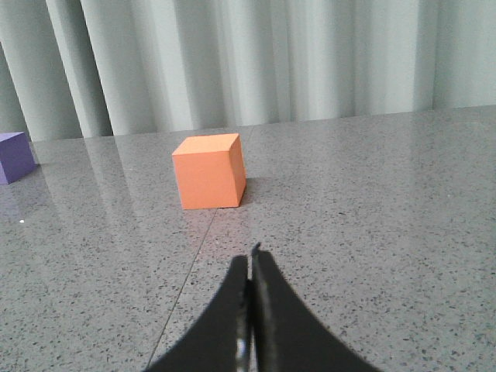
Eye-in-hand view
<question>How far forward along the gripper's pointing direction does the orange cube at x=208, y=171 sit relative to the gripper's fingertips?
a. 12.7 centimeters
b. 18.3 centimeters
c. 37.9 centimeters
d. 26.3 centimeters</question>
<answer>d</answer>
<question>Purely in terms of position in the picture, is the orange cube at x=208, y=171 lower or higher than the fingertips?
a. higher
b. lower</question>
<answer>a</answer>
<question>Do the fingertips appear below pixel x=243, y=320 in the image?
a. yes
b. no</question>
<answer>b</answer>
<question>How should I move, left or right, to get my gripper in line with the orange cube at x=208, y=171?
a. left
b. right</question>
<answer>a</answer>
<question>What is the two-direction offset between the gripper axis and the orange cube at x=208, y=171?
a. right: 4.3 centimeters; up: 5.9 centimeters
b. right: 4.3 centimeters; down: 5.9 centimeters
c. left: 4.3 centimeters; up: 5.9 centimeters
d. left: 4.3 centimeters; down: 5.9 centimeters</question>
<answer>d</answer>
